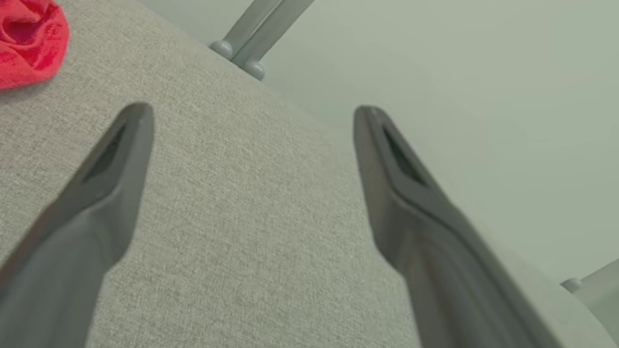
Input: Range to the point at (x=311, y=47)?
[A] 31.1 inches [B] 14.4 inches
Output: [A]
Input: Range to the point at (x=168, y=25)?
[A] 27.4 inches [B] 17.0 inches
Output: [B]
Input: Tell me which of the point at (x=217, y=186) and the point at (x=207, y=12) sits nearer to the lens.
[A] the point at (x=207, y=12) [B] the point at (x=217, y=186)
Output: [B]
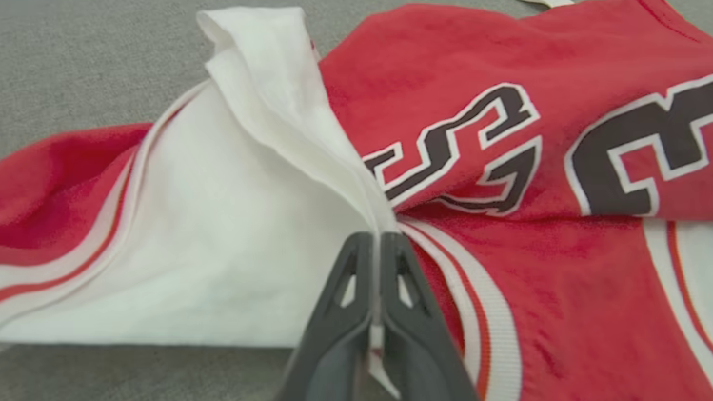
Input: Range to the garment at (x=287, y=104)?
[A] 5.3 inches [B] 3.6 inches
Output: [A]
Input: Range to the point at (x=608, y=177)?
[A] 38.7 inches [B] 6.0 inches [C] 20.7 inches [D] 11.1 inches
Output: [B]
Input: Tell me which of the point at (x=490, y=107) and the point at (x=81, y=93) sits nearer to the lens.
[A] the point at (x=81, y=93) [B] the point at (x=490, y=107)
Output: [B]
